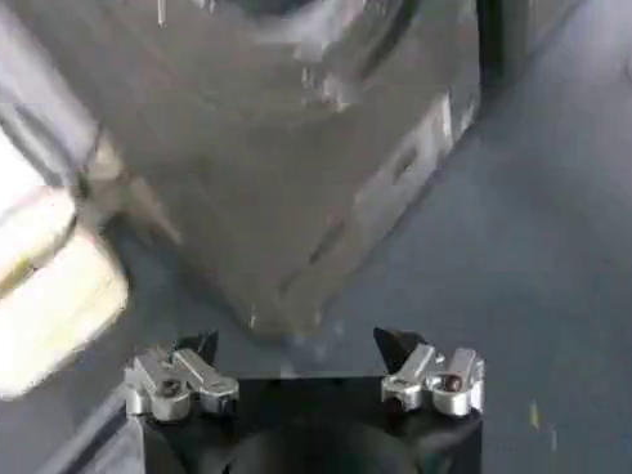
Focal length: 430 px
Tell me: the spot at pixel [628, 403] or the spot at pixel [7, 339], which is nearer the camera?
the spot at pixel [628, 403]
Tell me the distance between the spot at pixel [7, 339] and the spot at pixel [89, 376]. I need it in millimeters.
159 mm
How far from the camera would you say the spot at pixel [467, 329] is, in millimeters?
597 mm
Give me the range from the camera to the spot at pixel [89, 376]. I need it in millimeters.
776 mm
Check if the spot at pixel [27, 396] is closer to camera than the spot at pixel [388, 314].
no
What's the distance between the spot at pixel [263, 206] and the spot at pixel [27, 396], in millimeters?
659 mm
